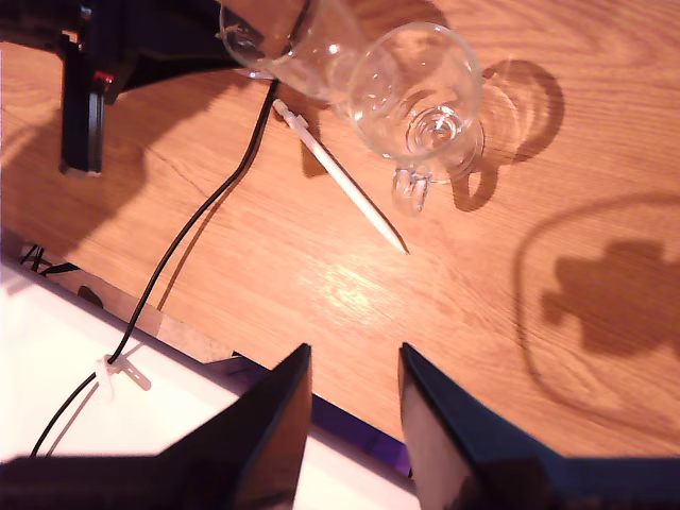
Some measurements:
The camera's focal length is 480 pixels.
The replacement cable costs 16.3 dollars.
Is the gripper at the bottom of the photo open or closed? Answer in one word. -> Open
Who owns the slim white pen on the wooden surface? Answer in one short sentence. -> The photo can't tell me who owns it.
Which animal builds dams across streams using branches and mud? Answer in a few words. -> The beaver
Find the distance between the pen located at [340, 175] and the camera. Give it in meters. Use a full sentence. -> The pen located at [340, 175] is at a depth of 0.349 m.
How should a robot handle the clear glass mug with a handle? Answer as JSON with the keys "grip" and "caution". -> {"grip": "hold gently by the handle or rim", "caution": "glass is fragile, so avoid squeezing hard or knocking it"}
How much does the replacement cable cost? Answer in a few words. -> 16.3 dollars
